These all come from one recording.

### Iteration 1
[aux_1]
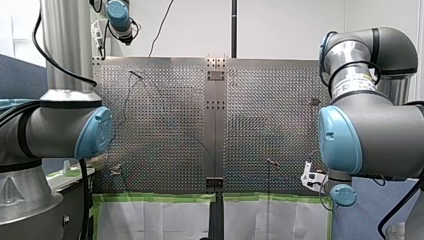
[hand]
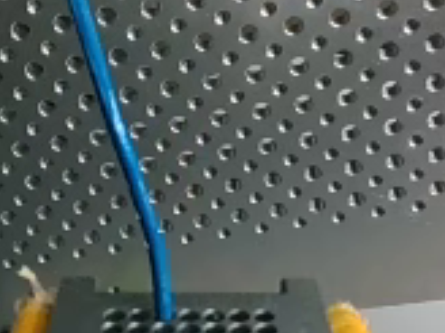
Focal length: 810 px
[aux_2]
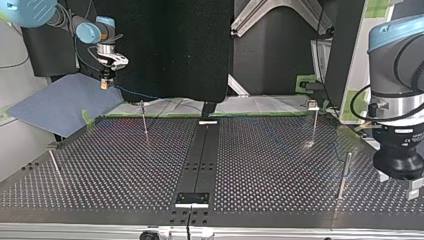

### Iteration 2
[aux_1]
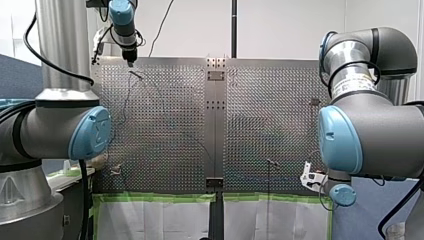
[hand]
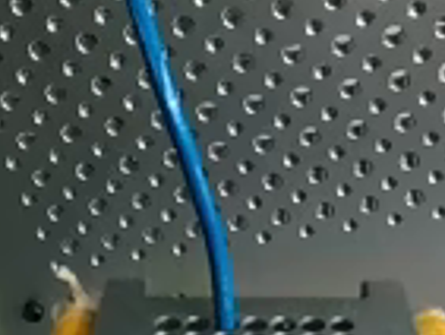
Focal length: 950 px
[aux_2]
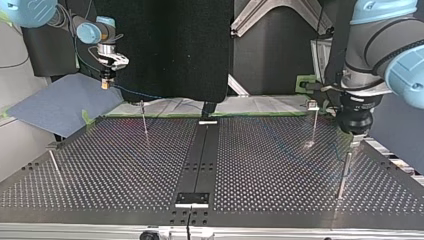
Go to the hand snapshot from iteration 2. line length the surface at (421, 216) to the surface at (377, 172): 32 millimeters
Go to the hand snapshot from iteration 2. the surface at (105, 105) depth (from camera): 399 millimeters
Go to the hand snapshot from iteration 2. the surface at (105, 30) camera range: 379 millimeters
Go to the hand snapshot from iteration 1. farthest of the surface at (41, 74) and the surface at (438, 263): the surface at (438, 263)
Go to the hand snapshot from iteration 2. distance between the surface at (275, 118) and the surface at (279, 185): 35 millimeters
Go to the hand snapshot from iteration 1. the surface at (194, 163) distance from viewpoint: 406 millimeters
